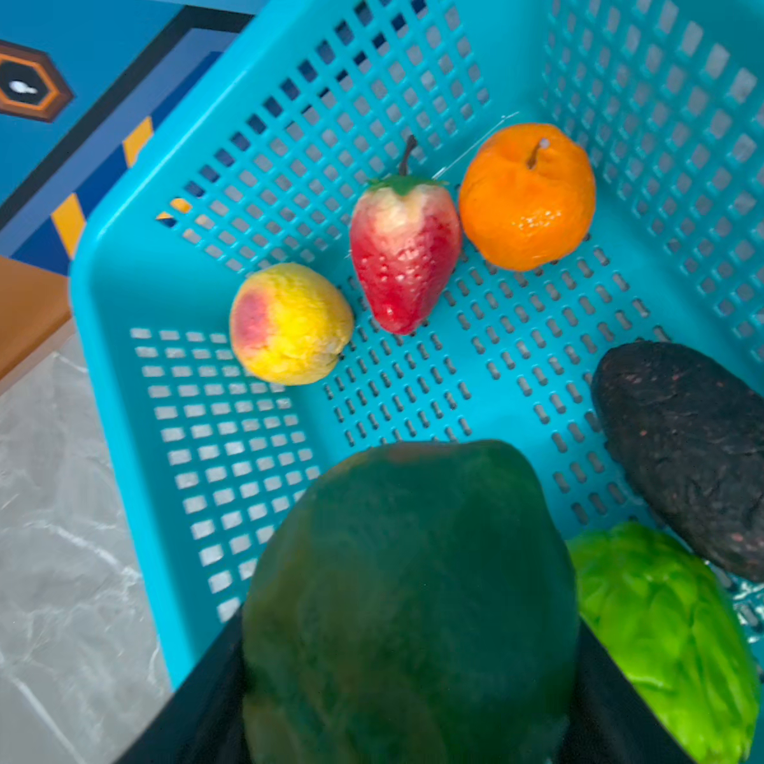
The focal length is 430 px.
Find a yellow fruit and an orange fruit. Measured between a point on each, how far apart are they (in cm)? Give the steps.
Yellow fruit: pixel (290, 319), depth ≈ 21.6 cm
Orange fruit: pixel (528, 197), depth ≈ 18.4 cm
Offset in the image plane ≈ 12.0 cm
Depth offset = 21.6 - 18.4 = 3.2 cm
Total distance = √(offset in the image plane² + depth offset²) = √(12.0² + 3.2²) = 12.4 cm
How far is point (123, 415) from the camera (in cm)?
18.3
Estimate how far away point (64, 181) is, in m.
0.307
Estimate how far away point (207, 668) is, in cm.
7.3
